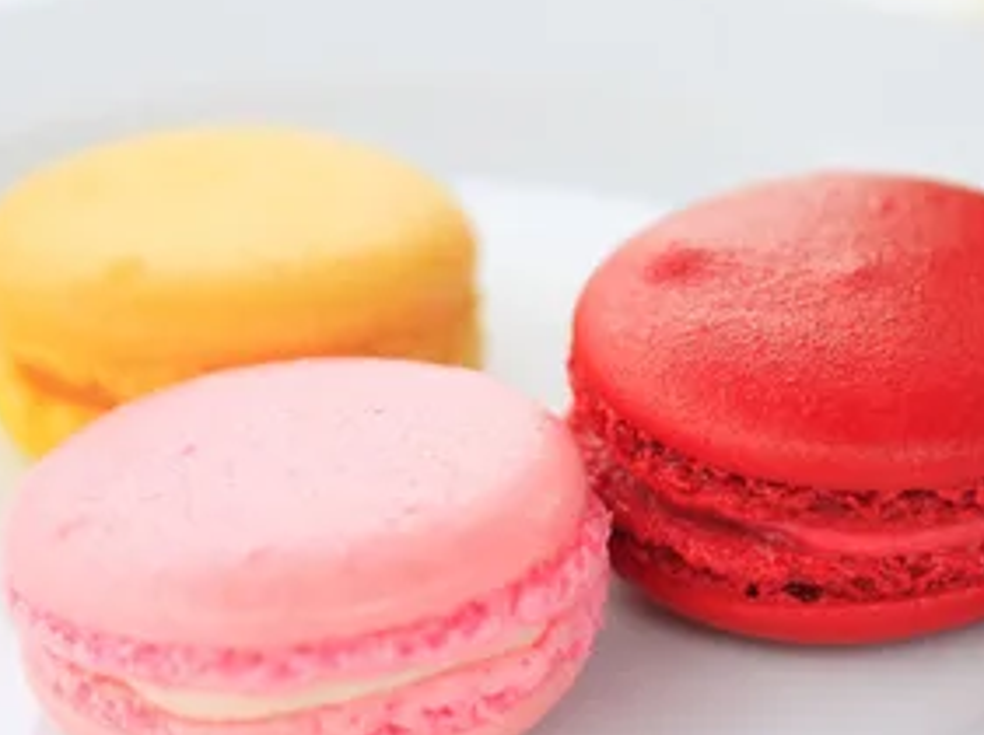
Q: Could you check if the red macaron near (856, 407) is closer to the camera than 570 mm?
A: Yes.
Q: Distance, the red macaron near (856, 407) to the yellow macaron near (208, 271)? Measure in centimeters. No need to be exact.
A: 6 cm.
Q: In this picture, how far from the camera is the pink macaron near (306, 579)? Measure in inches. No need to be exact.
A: 12 in.
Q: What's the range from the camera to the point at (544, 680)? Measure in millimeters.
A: 320 mm.
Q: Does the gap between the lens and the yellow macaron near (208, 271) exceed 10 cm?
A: Yes.
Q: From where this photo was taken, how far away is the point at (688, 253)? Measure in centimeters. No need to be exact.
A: 35 cm.
